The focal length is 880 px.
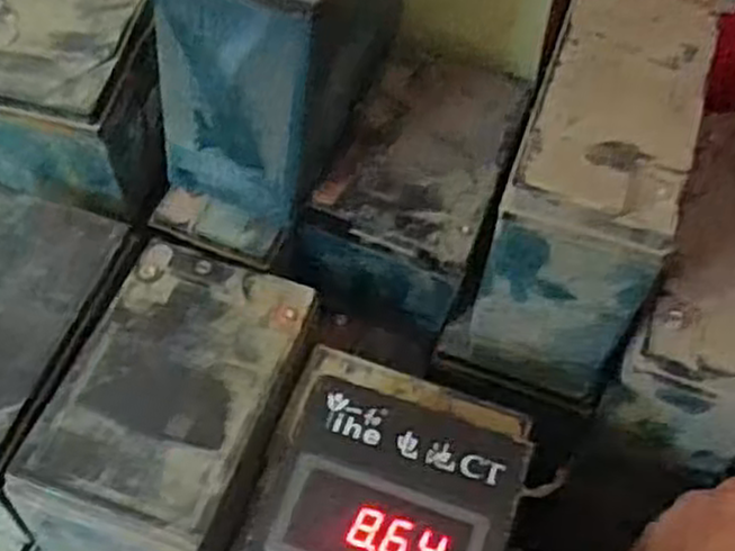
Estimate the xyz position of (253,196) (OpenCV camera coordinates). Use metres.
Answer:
(-0.062, -0.043, 0.474)

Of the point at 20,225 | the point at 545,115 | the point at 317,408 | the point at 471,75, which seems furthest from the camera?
the point at 471,75

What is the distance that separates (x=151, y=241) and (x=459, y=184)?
0.174m

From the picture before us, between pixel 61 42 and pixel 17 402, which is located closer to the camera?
pixel 17 402

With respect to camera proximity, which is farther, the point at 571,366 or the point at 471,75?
the point at 471,75

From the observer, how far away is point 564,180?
381 mm

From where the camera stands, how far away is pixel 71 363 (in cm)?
41.9

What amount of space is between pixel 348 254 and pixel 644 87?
0.183 m

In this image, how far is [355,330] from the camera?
1.845ft

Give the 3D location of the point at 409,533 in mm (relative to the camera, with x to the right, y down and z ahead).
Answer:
(16, 98, 335)

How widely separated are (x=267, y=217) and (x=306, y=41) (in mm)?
129

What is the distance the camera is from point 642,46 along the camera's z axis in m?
0.425

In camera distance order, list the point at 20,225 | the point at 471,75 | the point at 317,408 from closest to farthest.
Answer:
the point at 317,408
the point at 20,225
the point at 471,75

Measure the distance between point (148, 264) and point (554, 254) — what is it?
0.207m

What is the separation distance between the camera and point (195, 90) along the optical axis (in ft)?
1.377

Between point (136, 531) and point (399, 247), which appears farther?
point (399, 247)

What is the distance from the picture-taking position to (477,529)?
0.335 metres

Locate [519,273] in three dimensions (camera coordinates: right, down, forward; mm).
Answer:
(73, -1, 426)

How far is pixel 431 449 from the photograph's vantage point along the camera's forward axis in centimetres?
35.3

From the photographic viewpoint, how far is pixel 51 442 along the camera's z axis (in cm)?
39.3

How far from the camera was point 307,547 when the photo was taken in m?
0.332

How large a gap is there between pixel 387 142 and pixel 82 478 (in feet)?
0.822

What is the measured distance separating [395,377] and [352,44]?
0.175m
